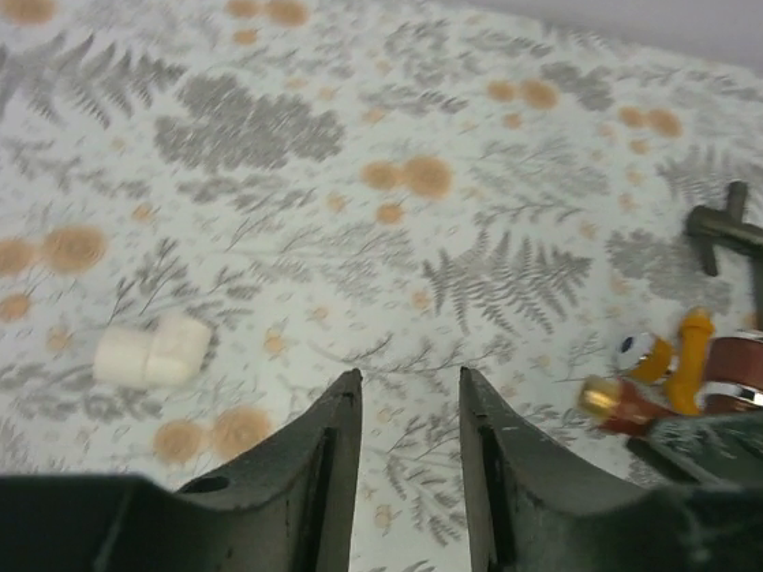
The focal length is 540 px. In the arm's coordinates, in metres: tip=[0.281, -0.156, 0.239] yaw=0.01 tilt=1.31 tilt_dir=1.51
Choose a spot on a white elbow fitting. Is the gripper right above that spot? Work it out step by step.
White elbow fitting: at (138, 359)
Spot straight below the gripper: (330, 489)
Offset right in the picture ≈ -0.123 m
Offset up in the picture ≈ 0.068 m
Picture right, in the arm's axes = (cos(yaw), sin(yaw)) = (cos(0.01), sin(0.01)) = (1.000, 0.010)
Picture up, in the arm's axes = (-sin(yaw), cos(yaw)) = (-0.010, 1.000)
Move = offset right * picture right + offset up * picture up = -0.123 * (1.000, 0.010) + 0.068 * (-0.010, 1.000) = (-0.124, 0.067) m
Goal = tip + move = (0.281, -0.156) + (-0.124, 0.067) = (0.157, -0.089) m
Length of the move = sqrt((-0.124)^2 + 0.067^2) = 0.141 m
Lined up (within 0.02 m)? 0.141 >= 0.02, so no
